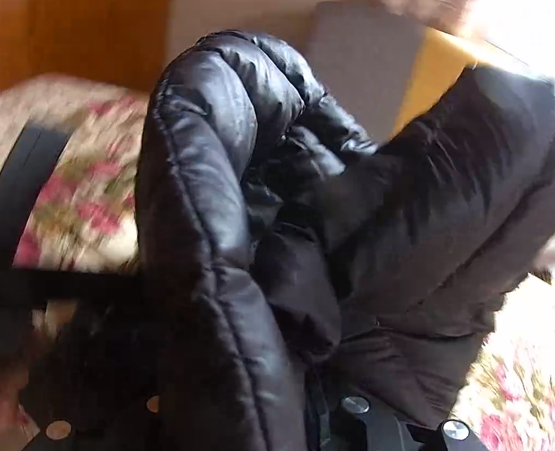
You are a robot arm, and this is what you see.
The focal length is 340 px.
Work out whether the point at column 461, row 411 or the point at column 106, row 18 is the more distant one.
That's the point at column 106, row 18.
Work out whether the point at column 374, row 71 or the point at column 525, row 356 is the more distant one.
That's the point at column 374, row 71.
Work out whether the point at column 517, row 332 or the point at column 358, row 40 is the more distant one.
That's the point at column 358, row 40.
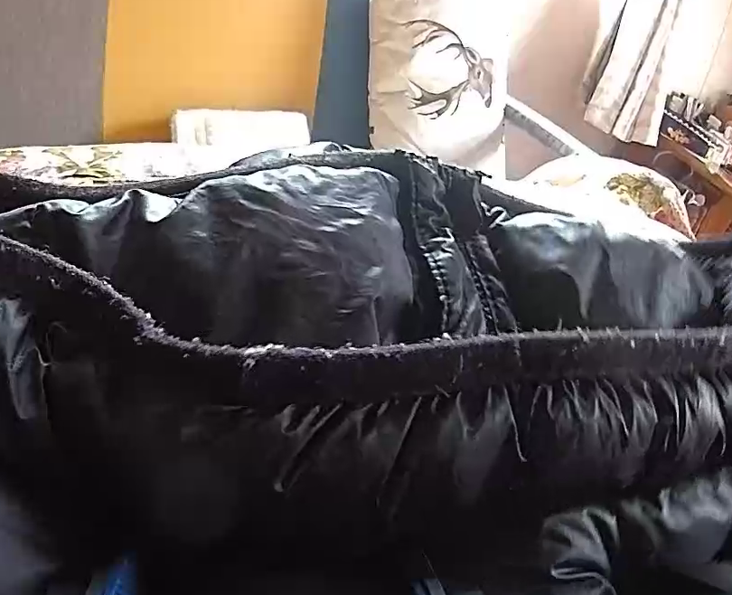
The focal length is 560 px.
Work out whether the point at column 440, row 129 or the point at column 588, row 542 is the more distant one.
That's the point at column 440, row 129.
